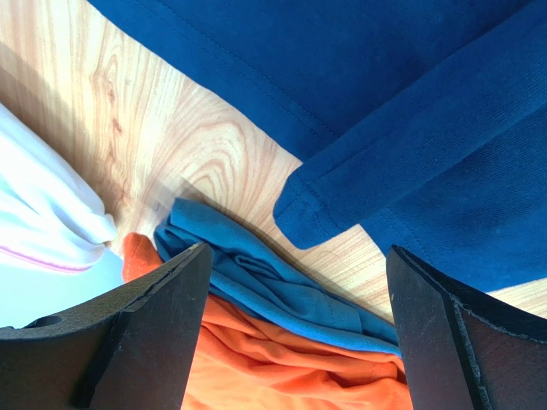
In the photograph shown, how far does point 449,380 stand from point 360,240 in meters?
0.117

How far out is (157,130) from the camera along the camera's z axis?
218 millimetres

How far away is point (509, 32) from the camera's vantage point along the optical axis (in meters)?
0.101

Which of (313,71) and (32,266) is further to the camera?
(32,266)

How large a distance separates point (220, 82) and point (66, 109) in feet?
0.432

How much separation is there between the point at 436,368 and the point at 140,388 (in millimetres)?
72

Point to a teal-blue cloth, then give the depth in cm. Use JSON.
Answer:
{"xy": [273, 273], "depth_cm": 23.6}

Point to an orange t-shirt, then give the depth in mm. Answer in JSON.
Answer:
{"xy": [273, 367], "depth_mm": 230}

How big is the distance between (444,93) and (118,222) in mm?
279

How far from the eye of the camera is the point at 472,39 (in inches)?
4.46

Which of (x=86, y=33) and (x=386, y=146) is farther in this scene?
(x=86, y=33)

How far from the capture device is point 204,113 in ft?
0.626

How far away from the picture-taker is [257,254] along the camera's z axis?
232 millimetres

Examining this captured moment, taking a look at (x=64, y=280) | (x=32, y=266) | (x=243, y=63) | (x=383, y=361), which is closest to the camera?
(x=243, y=63)

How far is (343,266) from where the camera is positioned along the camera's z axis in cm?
22.0

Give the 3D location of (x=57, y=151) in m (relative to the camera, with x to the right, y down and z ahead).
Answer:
(-0.160, -0.040, 0.286)

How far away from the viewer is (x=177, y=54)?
17.2cm

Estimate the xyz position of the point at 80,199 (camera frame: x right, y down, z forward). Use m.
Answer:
(-0.130, -0.004, 0.260)

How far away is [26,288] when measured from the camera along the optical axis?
0.379m
